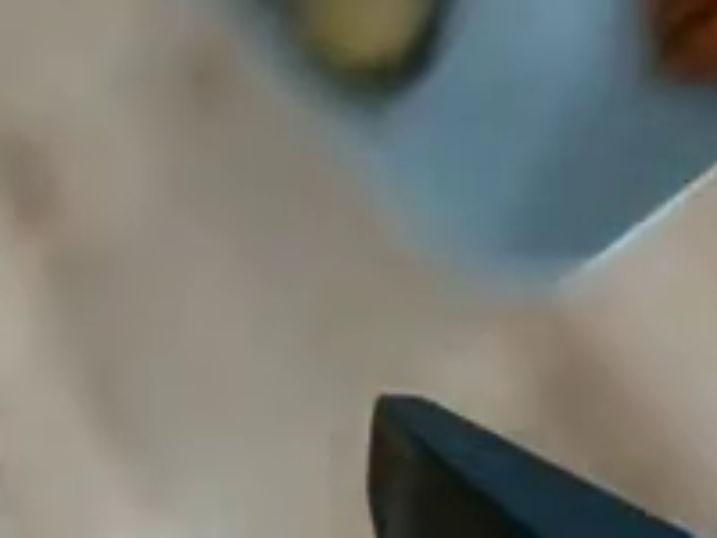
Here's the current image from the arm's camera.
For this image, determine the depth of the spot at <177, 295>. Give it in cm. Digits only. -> 36.2
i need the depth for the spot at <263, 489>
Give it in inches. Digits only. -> 13.8
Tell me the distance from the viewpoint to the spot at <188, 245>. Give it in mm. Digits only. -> 365
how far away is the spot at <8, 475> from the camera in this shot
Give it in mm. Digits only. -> 352
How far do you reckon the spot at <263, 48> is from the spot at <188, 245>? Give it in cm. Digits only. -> 6.6
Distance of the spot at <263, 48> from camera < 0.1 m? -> No.
